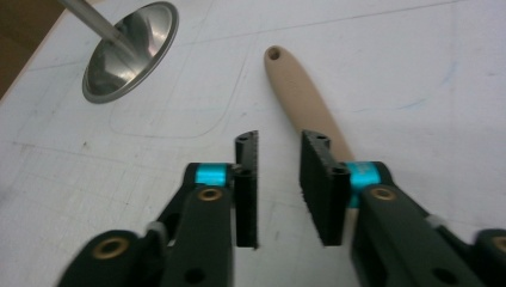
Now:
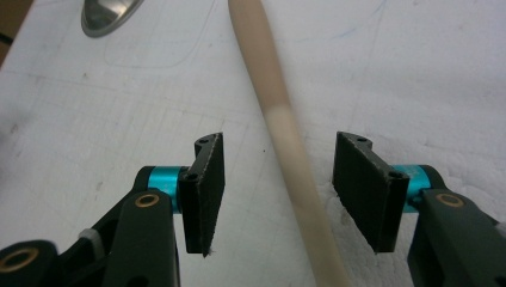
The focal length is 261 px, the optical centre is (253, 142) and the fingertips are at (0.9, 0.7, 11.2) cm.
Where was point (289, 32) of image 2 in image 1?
[342, 102]
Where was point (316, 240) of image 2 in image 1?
out of view
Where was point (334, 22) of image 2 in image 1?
[396, 91]
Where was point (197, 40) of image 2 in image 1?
[226, 108]
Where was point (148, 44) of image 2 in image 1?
[165, 112]
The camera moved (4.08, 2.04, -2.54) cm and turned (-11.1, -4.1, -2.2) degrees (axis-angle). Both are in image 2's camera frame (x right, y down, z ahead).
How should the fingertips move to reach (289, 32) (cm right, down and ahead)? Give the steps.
Match in image 1: (342, 102)
Lens distortion: small
Corrected for the turn = (342, 102) rotated by (11.1, 4.1, 2.2) degrees = (371, 50)
Disparity in x = 371 - 289 = 82 px
Pixels from centre = 371 - 253 = 118 px
Depth = (focal length × move right - pixels from centre × move ahead) / disparity = (261 × 4.08 - 118 × (-2.54)) / 82 = (1064.88 - (-299.72)) / 82 = 1364.6 / 82 = 16.6 cm
Right of the camera = (x - centre x) × depth / focal length = (289 - 253) × 16.6 / 261 = 2.3 cm
Down from the camera = (y - centre y) × depth / focal length = (32 - 142) × 16.6 / 261 = -7.0 cm
From the fingertips = (right, down, depth) - fingertips = (2.3, -7.0, 16.6) - (0.9, 0.7, 11.2) = (1.4, -7.7, 5.4) cm
Between the fingers? no
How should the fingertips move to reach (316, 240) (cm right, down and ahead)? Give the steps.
Match in image 1: out of view, so can't triangulate
Depth ≈ 11.9 cm
Right of the camera = (x - centre x) × depth / focal length = (316 - 253) × 11.9 / 261 = 2.9 cm
Down from the camera = (y - centre y) × depth / focal length = (240 - 142) × 11.9 / 261 = 4.5 cm
From the fingertips = (right, down, depth) - fingertips = (2.9, 4.5, 11.9) - (0.9, 0.7, 11.2) = (2.0, 3.8, 0.7) cm
Between the fingers? no
